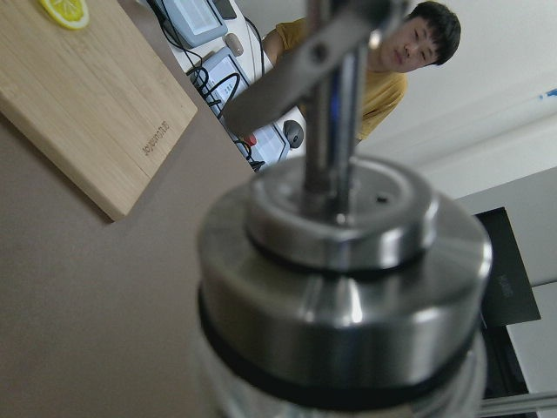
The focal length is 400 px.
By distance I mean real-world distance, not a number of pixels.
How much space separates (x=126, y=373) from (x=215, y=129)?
1.261 feet

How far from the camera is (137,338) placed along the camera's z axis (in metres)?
0.377

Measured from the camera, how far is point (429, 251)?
0.573 ft

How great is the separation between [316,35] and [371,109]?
1.612 meters

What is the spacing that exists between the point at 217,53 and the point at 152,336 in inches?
26.98

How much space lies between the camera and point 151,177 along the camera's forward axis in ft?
1.455

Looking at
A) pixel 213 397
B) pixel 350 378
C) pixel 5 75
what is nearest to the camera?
pixel 350 378

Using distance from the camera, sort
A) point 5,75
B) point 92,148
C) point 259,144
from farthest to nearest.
point 259,144 > point 92,148 > point 5,75

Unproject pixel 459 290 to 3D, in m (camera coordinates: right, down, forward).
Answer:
(0.074, 0.034, 0.165)

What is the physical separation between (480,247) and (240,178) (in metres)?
0.491

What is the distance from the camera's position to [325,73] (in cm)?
14.0

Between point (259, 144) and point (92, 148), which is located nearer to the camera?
point (92, 148)

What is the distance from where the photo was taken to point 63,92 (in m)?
0.379

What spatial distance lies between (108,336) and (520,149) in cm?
227.6

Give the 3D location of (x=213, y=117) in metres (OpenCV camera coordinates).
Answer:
(-0.104, -0.144, 0.638)

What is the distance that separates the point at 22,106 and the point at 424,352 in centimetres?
35.4

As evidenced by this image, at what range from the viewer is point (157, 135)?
1.562 feet

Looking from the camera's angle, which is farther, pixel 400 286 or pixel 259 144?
pixel 259 144

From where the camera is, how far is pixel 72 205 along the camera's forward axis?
14.38 inches

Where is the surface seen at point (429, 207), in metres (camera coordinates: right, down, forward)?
(0.064, 0.000, 0.173)

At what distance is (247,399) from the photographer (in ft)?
0.663

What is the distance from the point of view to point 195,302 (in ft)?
1.511

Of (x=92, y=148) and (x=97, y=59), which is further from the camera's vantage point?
(x=97, y=59)
